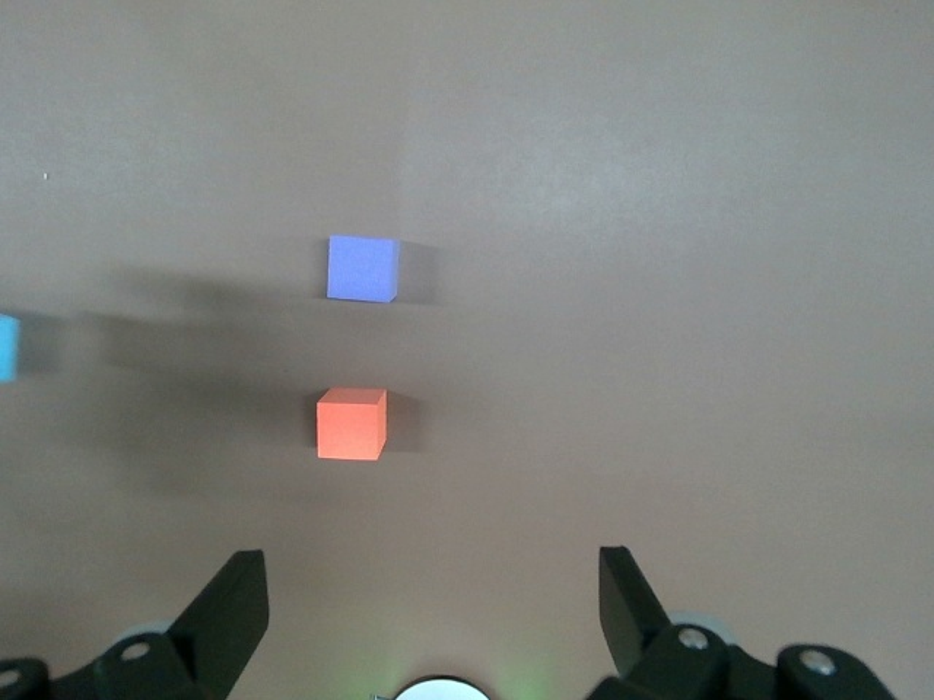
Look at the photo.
- If the gripper wants to steer clear of the orange block located at [352, 414], which way should it move laterally?
- Right.
- Give the sideways direction in the photo in which the blue block located at [361, 263] must be moved to align with the gripper.
- Right.
- Picture-wise, does getting the orange block located at [352, 414] to the blue block located at [361, 263] require moving it down or up?
- Up.
